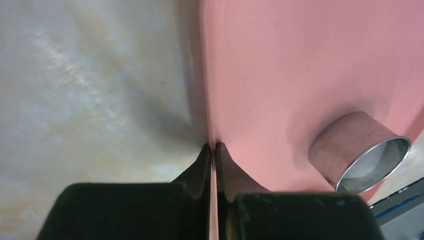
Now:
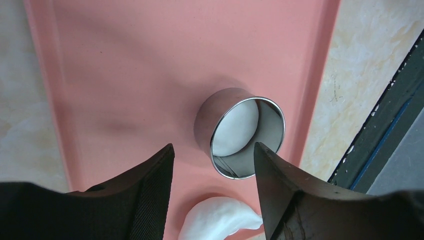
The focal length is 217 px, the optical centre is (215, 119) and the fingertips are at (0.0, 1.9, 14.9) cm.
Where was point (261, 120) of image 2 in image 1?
[384, 151]
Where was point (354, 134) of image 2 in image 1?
[381, 197]
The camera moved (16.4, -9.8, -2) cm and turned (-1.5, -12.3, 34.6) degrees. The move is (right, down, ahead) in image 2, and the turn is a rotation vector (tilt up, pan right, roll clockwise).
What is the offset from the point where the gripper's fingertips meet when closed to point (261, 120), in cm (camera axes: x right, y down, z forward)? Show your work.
In image 1: (384, 151)
Lens distortion: small
With the camera's turn undone = (384, 151) rotated by (1.5, 12.3, -34.6) degrees = (456, 11)
Shift in x = 456 − 261 = 195 px
Pixels from centre = 456 − 215 = 241 px
Depth = (focal length × move right − pixels from centre × move ahead) / shift = (217 × 16.4 − 241 × (-2)) / 195 = (3558.8 − (-482)) / 195 = 4040.8 / 195 = 20.7 cm
Right of the camera = (x − centre x) × depth / focal length = (261 − 215) × 20.7 / 217 = 4.4 cm
Down from the camera = (y − centre y) × depth / focal length = (120 − 119) × 20.7 / 217 = 0.1 cm
Offset = (right, down, depth) − fingertips = (4.4, 0.1, 20.7) − (0.0, 1.9, 14.9) = (4.4, -1.8, 5.8) cm
Would closing now pinch that exact spot? no
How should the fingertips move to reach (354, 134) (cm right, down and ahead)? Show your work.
In image 1: (381, 197)
Lens distortion: small
With the camera's turn undone = (381, 197) rotated by (1.5, 12.3, -34.6) degrees = (487, 60)
Shift in x = 487 − 354 = 133 px
Pixels from centre = 487 − 215 = 272 px
Depth = (focal length × move right − pixels from centre × move ahead) / shift = (217 × 16.4 − 272 × (-2)) / 133 = (3558.8 − (-544)) / 133 = 4102.8 / 133 = 30.8 cm
Right of the camera ≈ 20.0 cm
Down from the camera ≈ 2.1 cm
Offset = (right, down, depth) − fingertips = (20.0, 2.1, 30.8) − (0.0, 1.9, 14.9) = (20.0, 0.2, 15.9) cm
Would closing now pinch that exact spot? no
